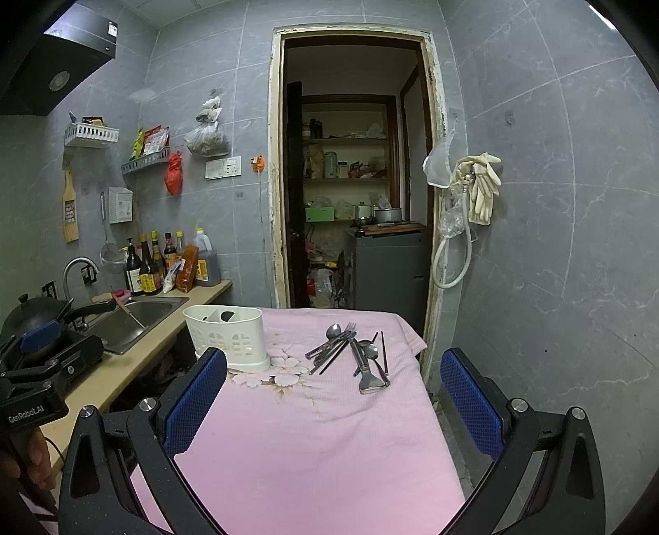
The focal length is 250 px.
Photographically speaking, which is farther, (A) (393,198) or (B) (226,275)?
(A) (393,198)

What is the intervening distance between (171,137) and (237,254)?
0.671 meters

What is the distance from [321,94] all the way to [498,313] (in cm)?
216.5

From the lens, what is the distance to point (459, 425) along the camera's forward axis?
36.10 inches

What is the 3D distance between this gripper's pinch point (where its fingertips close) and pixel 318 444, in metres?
0.287

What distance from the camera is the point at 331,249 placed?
2.290 m

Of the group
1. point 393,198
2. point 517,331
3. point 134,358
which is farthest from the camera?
point 393,198

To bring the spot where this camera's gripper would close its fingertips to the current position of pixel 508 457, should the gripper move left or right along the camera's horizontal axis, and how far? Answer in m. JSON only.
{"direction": "right", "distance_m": 0.047}

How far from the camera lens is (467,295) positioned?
0.991 metres

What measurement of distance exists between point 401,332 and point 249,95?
1.085 metres

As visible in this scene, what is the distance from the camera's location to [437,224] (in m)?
1.027

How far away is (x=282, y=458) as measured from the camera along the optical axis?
292mm

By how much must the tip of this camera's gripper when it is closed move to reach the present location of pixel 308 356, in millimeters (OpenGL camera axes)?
(-53, -140, -417)

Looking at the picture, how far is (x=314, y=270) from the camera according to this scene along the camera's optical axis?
6.850 feet

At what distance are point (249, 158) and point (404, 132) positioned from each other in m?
1.496

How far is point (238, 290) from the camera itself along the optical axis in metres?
1.089

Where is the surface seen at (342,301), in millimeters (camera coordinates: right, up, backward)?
(85, -191, -2067)

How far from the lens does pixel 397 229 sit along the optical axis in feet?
4.523

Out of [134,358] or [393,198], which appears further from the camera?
[393,198]

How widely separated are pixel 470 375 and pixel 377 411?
355mm

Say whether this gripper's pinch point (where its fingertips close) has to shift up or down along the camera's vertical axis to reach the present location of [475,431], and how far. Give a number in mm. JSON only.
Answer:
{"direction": "down", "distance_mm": 20}

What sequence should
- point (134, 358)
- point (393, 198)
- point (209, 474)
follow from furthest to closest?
point (393, 198) > point (134, 358) > point (209, 474)

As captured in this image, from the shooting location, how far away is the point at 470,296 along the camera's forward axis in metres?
0.969

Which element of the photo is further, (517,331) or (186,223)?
(186,223)

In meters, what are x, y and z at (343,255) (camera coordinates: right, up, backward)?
(0.090, 0.167, -1.939)

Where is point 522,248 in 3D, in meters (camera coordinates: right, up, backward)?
(0.581, 0.088, -0.608)

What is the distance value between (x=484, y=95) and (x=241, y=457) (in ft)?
4.016
